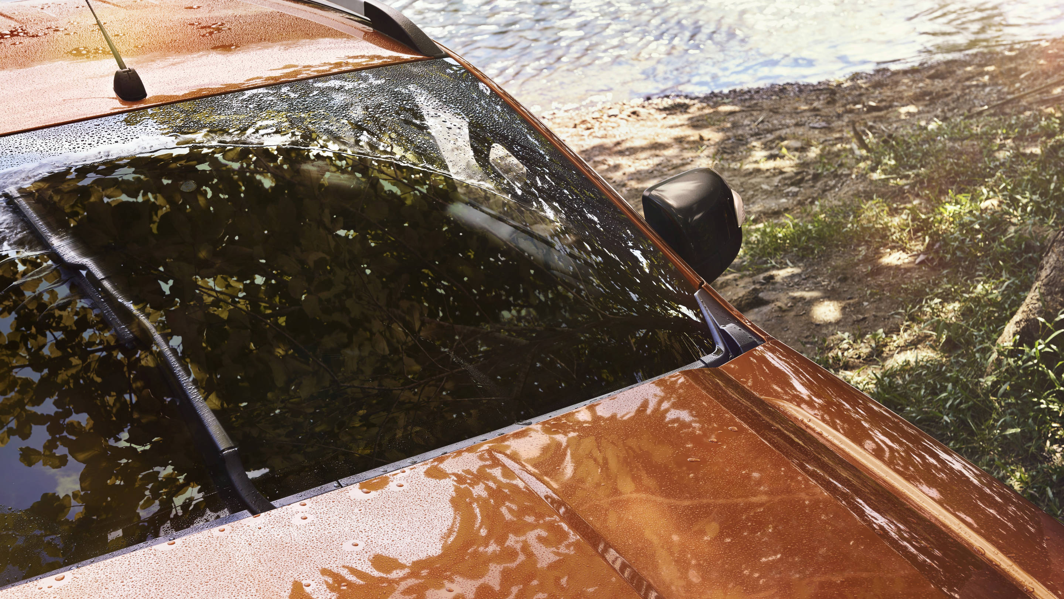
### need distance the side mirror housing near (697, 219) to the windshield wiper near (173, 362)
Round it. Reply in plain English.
About 3ft.

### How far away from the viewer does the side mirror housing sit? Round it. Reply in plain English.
Roughly 5ft from the viewpoint.

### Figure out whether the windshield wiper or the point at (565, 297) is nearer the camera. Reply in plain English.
Should be the windshield wiper.

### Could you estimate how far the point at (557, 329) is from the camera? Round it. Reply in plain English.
Roughly 5ft.

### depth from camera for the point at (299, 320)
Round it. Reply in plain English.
Around 4ft.

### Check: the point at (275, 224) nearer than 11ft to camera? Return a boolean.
True

